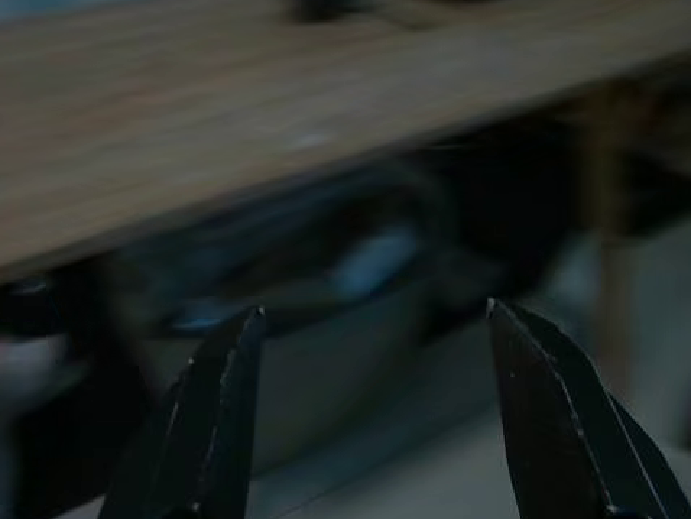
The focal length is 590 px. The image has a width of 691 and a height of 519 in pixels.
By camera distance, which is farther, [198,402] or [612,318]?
[612,318]

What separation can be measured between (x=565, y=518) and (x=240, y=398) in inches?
1.88

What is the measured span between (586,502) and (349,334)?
67.9cm

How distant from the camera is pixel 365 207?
84.8cm

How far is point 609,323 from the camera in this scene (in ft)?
2.85

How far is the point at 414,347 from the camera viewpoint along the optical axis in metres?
0.82

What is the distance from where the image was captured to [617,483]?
69 mm

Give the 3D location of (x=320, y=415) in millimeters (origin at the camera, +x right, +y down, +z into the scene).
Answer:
(-33, 203, 769)

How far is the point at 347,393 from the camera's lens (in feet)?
2.56

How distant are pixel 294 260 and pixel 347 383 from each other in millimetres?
176

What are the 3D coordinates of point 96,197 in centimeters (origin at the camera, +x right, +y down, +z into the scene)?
(-16.4, -4.1, 38.2)

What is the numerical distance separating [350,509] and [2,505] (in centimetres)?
52.3

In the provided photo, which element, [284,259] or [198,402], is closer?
[198,402]

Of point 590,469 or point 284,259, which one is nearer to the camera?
point 590,469

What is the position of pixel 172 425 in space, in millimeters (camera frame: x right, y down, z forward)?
(-22, 21, 76)

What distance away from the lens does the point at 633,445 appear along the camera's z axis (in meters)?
0.07

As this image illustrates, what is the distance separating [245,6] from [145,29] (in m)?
0.13

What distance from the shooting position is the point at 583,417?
0.251ft

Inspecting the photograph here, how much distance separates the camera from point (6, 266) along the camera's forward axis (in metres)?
0.33

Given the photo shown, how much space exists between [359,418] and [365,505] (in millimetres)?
160

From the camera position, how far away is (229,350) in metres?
0.09
